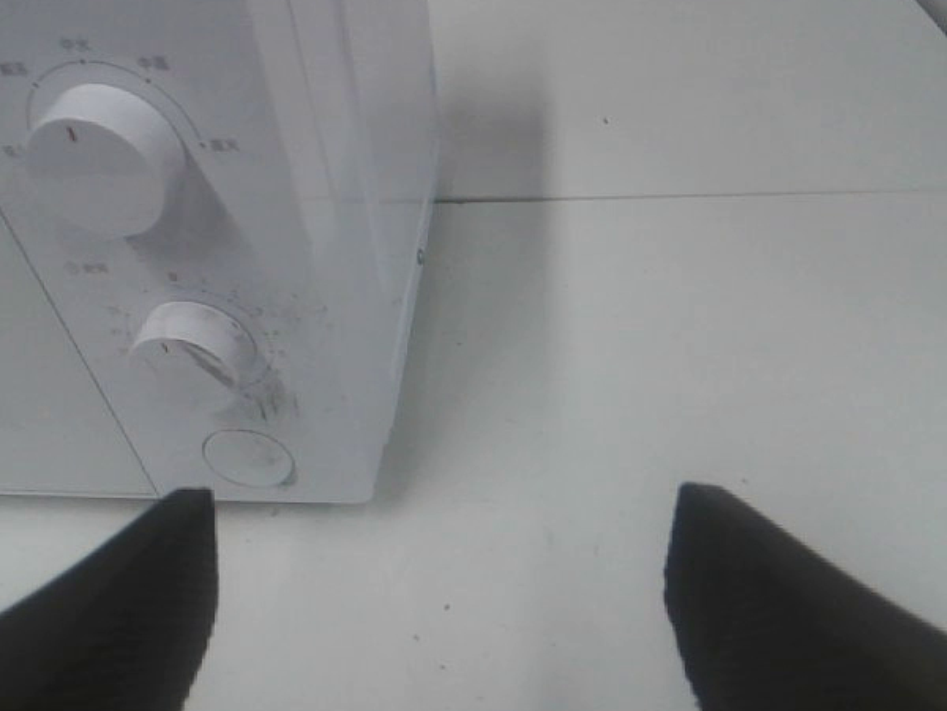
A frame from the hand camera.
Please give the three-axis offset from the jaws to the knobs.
Move 3.4 in left, 1.8 in up and 4.2 in forward.
